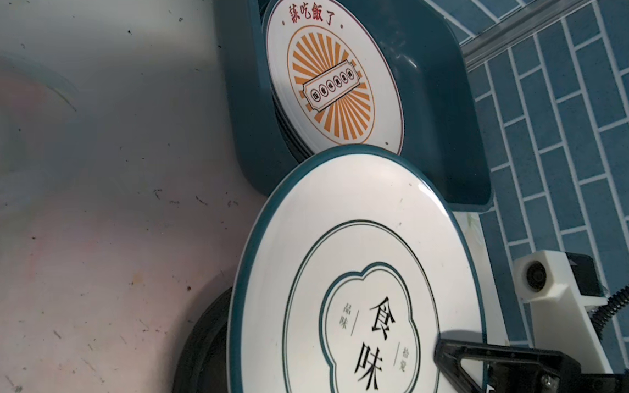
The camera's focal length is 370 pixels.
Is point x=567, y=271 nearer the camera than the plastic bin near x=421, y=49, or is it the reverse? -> point x=567, y=271
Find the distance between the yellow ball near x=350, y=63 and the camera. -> I can't answer that: there isn't a yellow ball in the photo.
